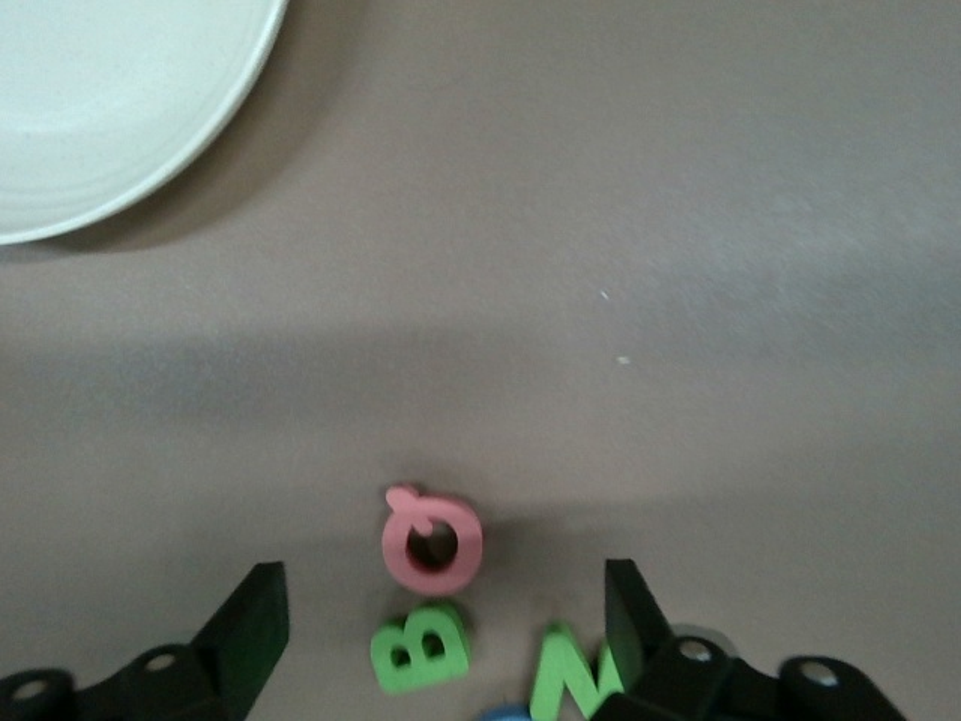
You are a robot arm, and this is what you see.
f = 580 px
The three-part move needed to put the fingertips on the plate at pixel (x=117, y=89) is 10.9 cm left, 14.6 cm up and 4.3 cm forward.
Measured at the fingertips, my distance to the green letter at pixel (x=425, y=652) is 4.7 cm.
